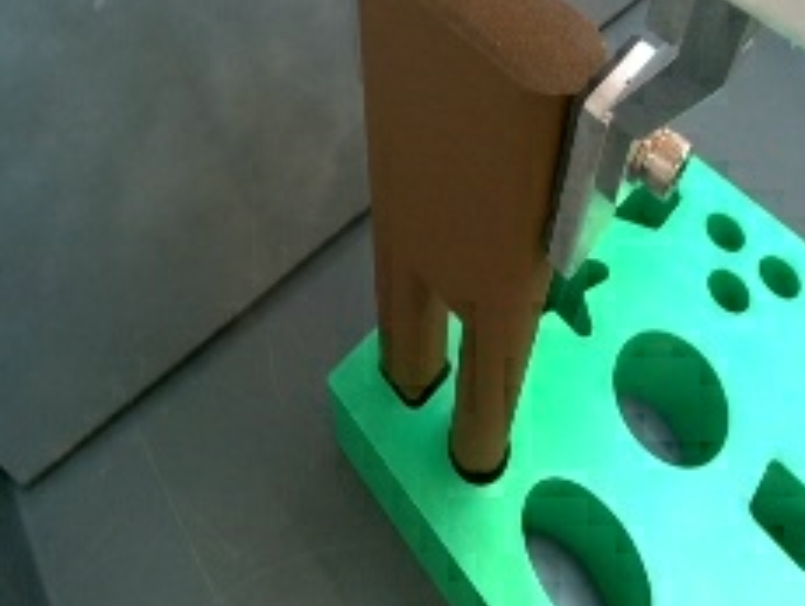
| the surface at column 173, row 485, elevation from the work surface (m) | 0.00 |
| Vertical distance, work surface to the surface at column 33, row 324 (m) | 0.04 |
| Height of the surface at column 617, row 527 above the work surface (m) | 0.04 |
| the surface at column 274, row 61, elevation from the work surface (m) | 0.07 |
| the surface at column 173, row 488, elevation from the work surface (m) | 0.00 |
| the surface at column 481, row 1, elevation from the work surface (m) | 0.20 |
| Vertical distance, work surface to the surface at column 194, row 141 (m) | 0.06 |
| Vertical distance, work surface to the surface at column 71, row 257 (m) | 0.05 |
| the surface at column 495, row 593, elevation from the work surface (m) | 0.05 |
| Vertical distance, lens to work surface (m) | 0.27 |
